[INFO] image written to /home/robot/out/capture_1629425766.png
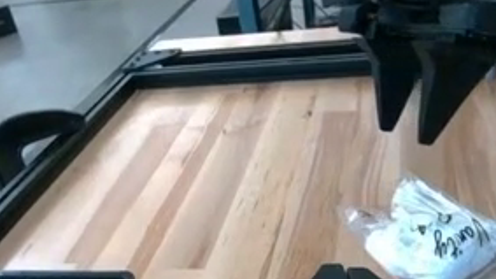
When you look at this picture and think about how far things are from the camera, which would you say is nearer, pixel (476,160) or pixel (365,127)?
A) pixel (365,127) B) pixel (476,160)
B

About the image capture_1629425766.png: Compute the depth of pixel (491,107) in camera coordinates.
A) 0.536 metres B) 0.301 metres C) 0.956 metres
A

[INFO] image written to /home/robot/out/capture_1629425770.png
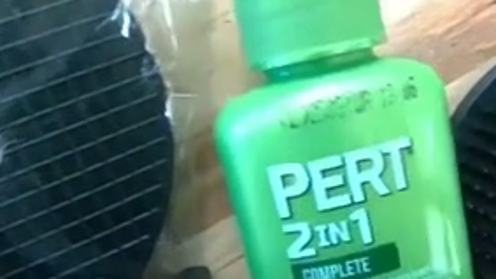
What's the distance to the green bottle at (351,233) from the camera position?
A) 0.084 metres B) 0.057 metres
A

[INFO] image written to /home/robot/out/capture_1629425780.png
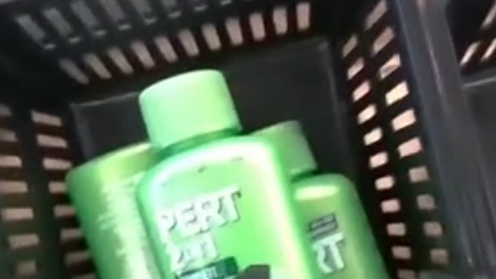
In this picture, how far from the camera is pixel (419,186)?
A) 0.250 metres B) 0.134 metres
B

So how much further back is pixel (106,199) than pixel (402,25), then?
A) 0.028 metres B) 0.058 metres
A

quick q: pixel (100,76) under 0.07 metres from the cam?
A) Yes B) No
B

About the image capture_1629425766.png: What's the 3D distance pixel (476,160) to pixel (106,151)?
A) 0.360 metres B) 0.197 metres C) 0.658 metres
A

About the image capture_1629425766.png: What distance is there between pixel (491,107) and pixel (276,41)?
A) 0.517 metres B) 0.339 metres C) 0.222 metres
B

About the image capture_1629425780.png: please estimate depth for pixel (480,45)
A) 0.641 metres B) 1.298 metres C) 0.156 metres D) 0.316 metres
C

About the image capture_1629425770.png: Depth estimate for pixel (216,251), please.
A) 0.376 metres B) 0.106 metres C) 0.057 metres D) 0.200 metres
B

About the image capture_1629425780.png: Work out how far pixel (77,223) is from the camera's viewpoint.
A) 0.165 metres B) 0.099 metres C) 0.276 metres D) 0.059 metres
A

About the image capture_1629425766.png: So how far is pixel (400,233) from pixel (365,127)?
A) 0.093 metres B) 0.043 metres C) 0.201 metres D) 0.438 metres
C

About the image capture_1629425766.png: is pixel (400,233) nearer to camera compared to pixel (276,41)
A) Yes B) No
A

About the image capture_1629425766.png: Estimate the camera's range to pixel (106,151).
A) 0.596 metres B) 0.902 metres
A

